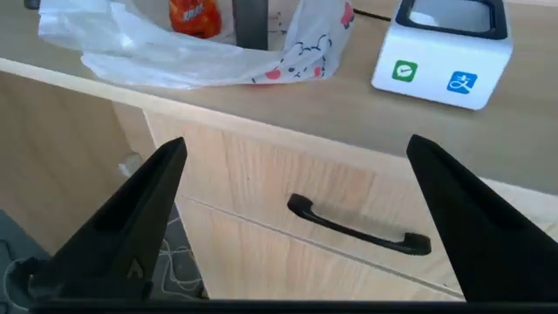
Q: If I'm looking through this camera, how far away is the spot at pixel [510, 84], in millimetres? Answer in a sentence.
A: Seen from the camera, the spot at pixel [510, 84] lies at a depth of 294 millimetres.
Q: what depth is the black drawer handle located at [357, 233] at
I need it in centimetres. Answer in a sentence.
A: The black drawer handle located at [357, 233] has a depth from the camera of 29 centimetres.
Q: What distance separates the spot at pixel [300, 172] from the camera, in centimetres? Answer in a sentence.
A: Looking through the camera, the spot at pixel [300, 172] is about 27 centimetres away.
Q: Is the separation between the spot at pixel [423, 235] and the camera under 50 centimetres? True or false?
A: True
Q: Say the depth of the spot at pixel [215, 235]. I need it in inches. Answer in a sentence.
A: The spot at pixel [215, 235] appears at a camera distance of 17 inches.
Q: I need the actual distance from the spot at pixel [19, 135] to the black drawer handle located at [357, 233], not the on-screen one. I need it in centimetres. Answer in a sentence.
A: The estimated distance from the black drawer handle located at [357, 233] to the spot at pixel [19, 135] is 105 centimetres.
